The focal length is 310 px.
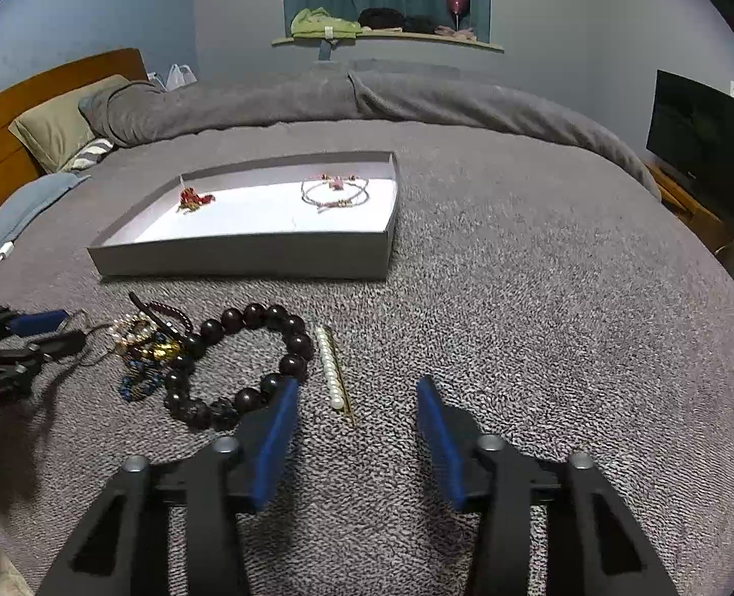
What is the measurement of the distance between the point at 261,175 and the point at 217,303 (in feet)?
0.720

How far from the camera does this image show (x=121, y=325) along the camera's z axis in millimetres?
171

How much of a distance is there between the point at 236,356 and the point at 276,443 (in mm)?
95

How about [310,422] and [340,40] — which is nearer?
[310,422]

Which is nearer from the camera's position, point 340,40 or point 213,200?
point 213,200

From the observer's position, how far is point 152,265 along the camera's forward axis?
0.217 meters

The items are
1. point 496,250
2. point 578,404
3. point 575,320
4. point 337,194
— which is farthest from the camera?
point 337,194

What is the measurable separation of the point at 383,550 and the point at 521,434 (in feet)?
0.268

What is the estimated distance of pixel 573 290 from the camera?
0.196 metres

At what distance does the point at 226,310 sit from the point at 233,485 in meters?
0.137

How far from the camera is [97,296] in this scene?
0.217 m

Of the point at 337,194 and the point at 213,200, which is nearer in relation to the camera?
the point at 337,194

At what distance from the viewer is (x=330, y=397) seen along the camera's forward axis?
0.140 meters

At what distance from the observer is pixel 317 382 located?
5.92 inches

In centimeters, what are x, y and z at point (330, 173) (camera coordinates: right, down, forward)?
(-4.2, -14.5, 34.4)

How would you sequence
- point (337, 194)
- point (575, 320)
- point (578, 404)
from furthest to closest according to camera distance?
1. point (337, 194)
2. point (575, 320)
3. point (578, 404)

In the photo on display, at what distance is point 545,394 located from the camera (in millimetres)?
139

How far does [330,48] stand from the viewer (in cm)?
165.4

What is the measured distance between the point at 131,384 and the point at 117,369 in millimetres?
28

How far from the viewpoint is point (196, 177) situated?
14.04 inches

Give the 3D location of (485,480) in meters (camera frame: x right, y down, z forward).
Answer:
(0.030, 0.045, 0.064)

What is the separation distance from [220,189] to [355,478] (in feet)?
1.245

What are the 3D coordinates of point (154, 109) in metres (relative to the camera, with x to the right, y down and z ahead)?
(-0.736, -0.674, 0.761)
